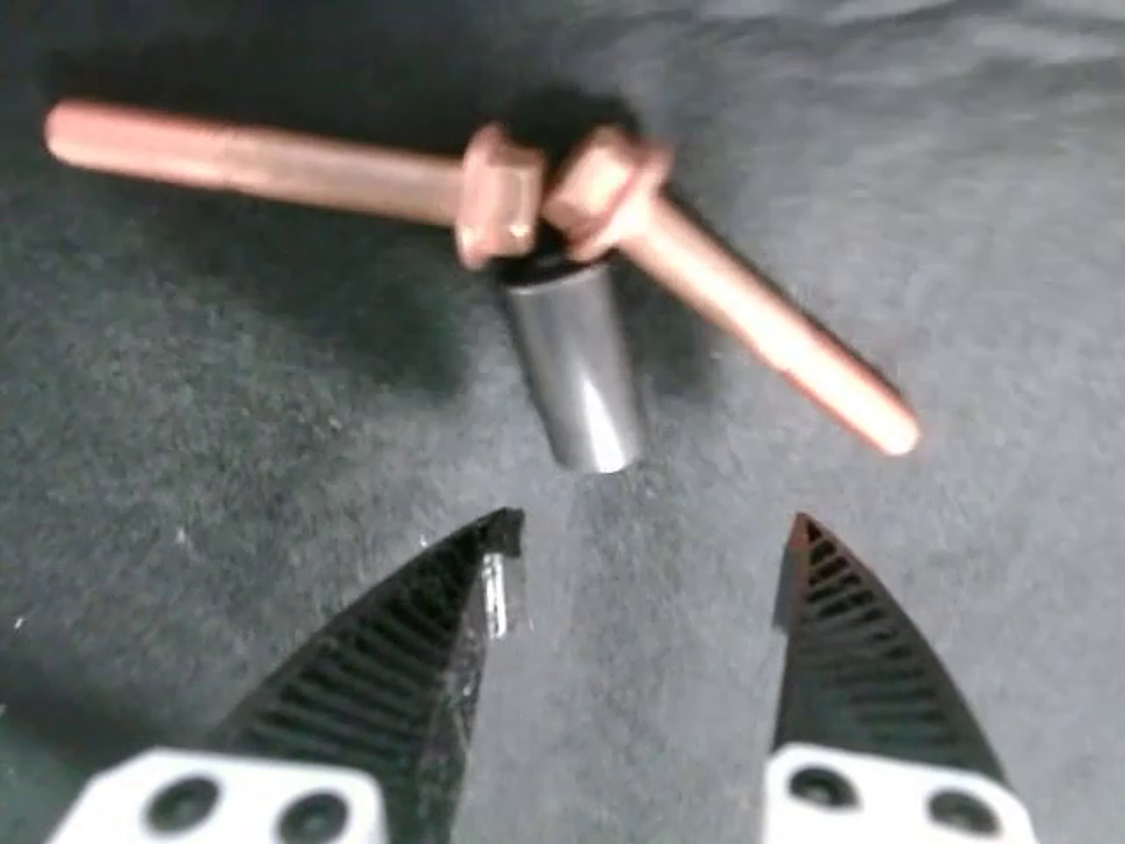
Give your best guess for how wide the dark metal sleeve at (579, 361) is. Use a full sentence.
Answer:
To grasp the dark metal sleeve at (579, 361), the gripper must open about 18mm.
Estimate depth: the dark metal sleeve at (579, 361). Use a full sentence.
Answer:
From the viewpoint of this photo, the dark metal sleeve at (579, 361) is 131mm away.
